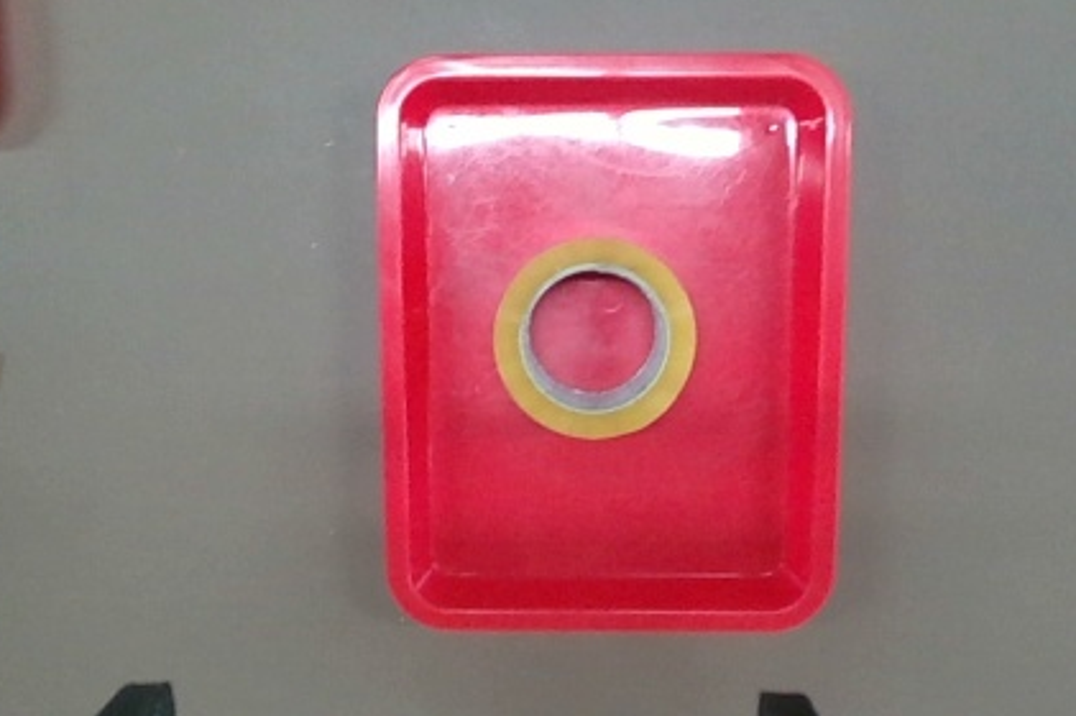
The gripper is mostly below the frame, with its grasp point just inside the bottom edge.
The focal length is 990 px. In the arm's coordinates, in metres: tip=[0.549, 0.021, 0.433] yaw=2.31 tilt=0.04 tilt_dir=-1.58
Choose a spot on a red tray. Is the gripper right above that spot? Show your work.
Red tray: pixel (561, 505)
Where the gripper would land: (534, 397)
Error right in the image ≈ 0.013 m
Error up in the image ≈ -0.073 m
Image right, in the arm's axes = (cos(yaw), sin(yaw)) = (cos(2.31), sin(2.31)) = (-0.674, 0.739)
Image up, in the arm's axes = (-sin(yaw), cos(yaw)) = (-0.739, -0.674)
Move = error right * image right + error up * image up = 0.013 * (-0.674, 0.739) + (-0.073) * (-0.739, -0.674) = (0.045, 0.059) m
New position = tip + move = (0.549, 0.021) + (0.045, 0.059) = (0.594, 0.080) m
Length of the move = sqrt(0.045^2 + 0.059^2) = 0.074 m
Lined up (within 0.02 m)? 0.074 >= 0.02, so no
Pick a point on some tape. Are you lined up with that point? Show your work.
Tape: pixel (571, 412)
Where the gripper would land: (534, 397)
Error right in the image ≈ 0.020 m
Error up in the image ≈ -0.009 m
Image right, in the arm's axes = (cos(yaw), sin(yaw)) = (cos(2.31), sin(2.31)) = (-0.674, 0.739)
Image up, in the arm's axes = (-sin(yaw), cos(yaw)) = (-0.739, -0.674)
Move = error right * image right + error up * image up = 0.020 * (-0.674, 0.739) + (-0.009) * (-0.739, -0.674) = (-0.007, 0.021) m
New position = tip + move = (0.549, 0.021) + (-0.007, 0.021) = (0.542, 0.042) m
Length of the move = sqrt((-0.007)^2 + 0.021^2) = 0.022 m
Lined up (within 0.02 m)? 0.022 >= 0.02, so no
